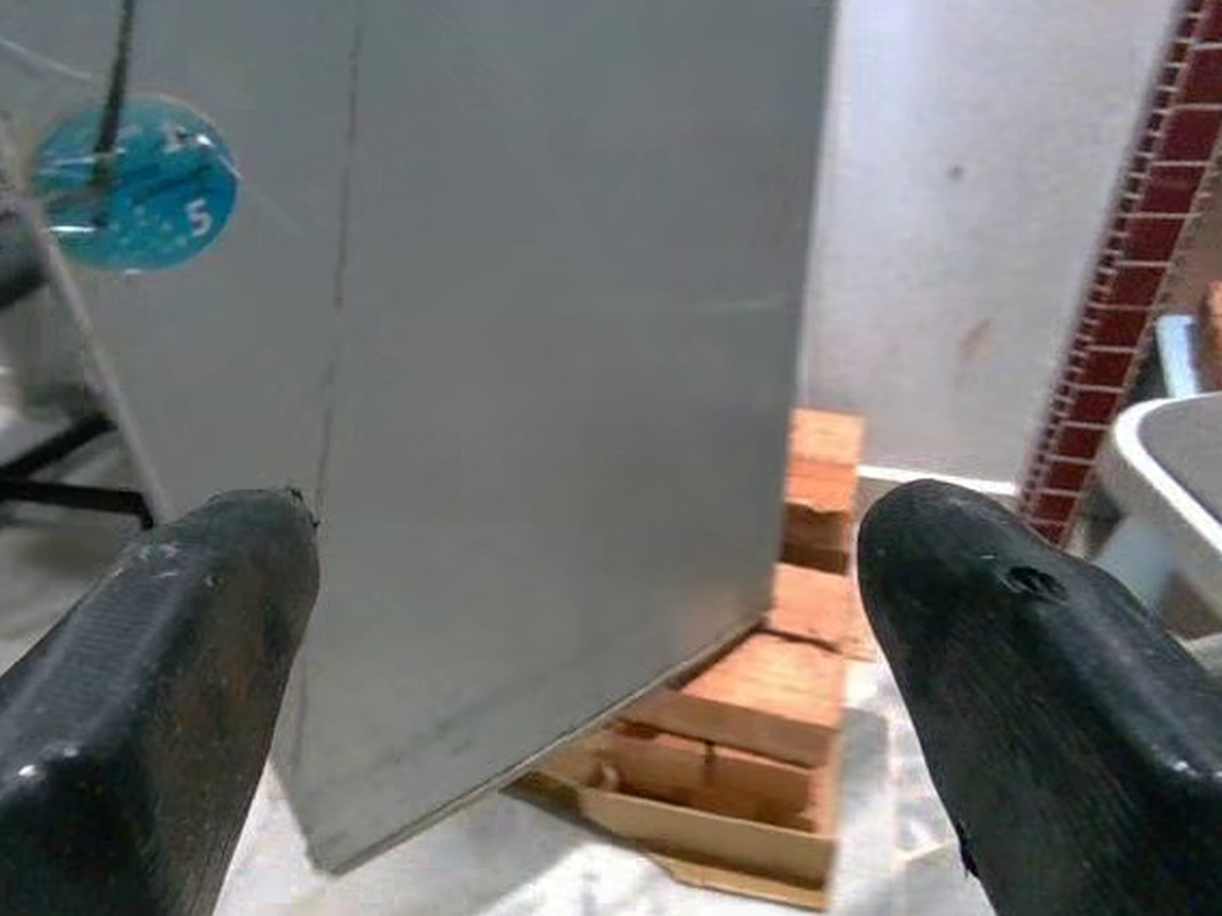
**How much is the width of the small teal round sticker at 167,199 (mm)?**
Around 73 millimeters

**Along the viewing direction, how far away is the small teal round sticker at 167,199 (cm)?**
Around 34.6 centimeters

